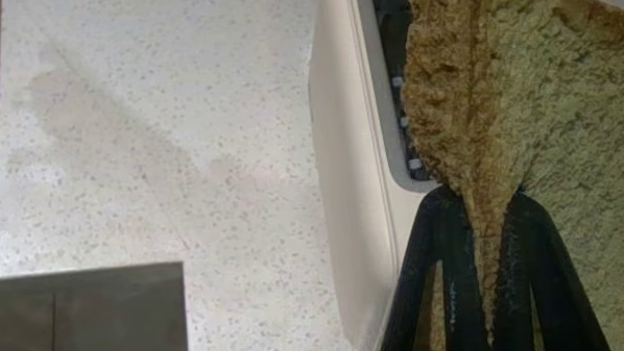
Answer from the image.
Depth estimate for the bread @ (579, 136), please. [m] roughly 0.125 metres
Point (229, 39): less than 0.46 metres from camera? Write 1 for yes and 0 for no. 0
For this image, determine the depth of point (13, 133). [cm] roughly 54.2 centimetres
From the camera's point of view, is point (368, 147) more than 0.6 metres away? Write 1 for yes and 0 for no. 0
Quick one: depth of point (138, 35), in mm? roughly 592 millimetres
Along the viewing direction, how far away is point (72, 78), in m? roughly 0.568 metres
